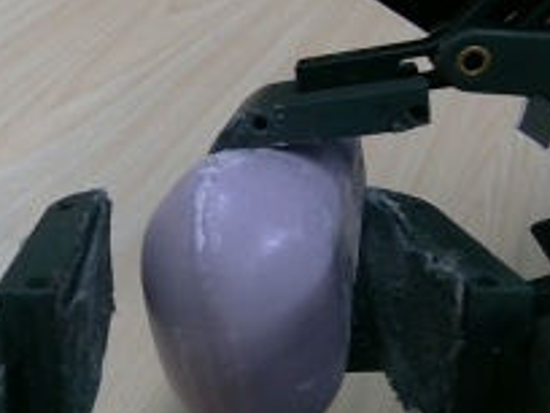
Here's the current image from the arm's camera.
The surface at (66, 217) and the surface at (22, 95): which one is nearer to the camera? surface at (66, 217)
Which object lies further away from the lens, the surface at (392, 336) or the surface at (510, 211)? surface at (510, 211)
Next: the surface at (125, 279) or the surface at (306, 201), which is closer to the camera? surface at (306, 201)
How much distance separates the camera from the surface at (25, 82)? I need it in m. 0.24
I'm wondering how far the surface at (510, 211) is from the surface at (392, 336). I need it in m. 0.25
